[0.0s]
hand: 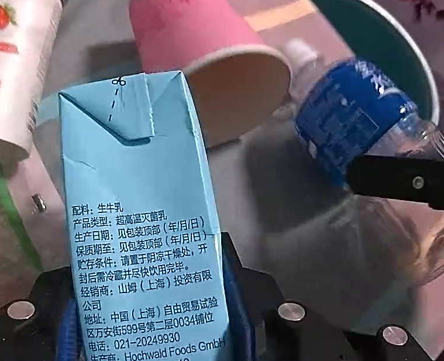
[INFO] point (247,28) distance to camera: 15.2 cm
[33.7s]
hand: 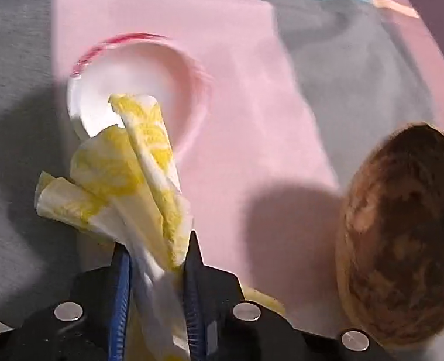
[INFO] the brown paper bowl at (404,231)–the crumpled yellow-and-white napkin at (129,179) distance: 14.6 cm
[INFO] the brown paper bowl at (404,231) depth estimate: 17.4 cm
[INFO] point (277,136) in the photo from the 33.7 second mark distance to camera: 18.1 cm
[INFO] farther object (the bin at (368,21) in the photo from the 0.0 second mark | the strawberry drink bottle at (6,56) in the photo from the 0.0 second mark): the bin
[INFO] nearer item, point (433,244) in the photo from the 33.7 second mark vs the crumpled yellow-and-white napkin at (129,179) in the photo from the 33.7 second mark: the crumpled yellow-and-white napkin at (129,179) in the photo from the 33.7 second mark
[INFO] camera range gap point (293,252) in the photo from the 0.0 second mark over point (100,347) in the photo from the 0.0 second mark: 12.0 cm
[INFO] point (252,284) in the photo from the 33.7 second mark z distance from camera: 14.8 cm
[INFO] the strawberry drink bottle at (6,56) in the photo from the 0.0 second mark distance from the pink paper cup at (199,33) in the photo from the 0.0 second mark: 9.0 cm
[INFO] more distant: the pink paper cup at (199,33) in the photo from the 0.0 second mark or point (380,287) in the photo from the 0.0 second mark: point (380,287) in the photo from the 0.0 second mark
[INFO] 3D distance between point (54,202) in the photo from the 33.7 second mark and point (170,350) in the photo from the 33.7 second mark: 6.1 cm
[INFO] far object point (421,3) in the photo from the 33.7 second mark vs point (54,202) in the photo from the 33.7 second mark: point (421,3) in the photo from the 33.7 second mark
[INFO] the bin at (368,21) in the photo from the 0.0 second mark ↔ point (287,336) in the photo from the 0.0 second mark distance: 46.4 cm
